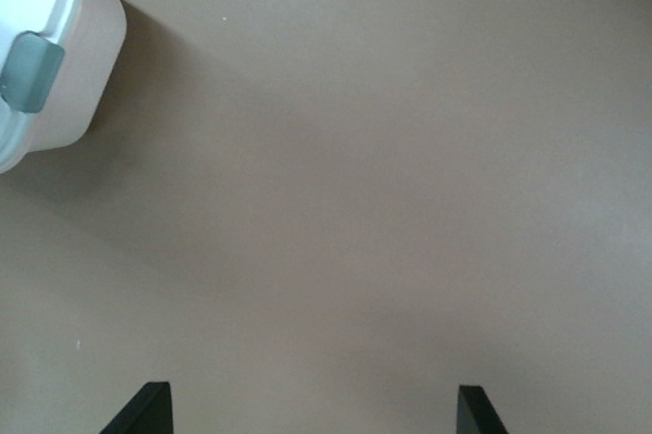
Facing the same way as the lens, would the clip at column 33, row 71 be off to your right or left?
left
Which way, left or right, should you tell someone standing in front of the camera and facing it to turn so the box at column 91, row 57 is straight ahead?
right
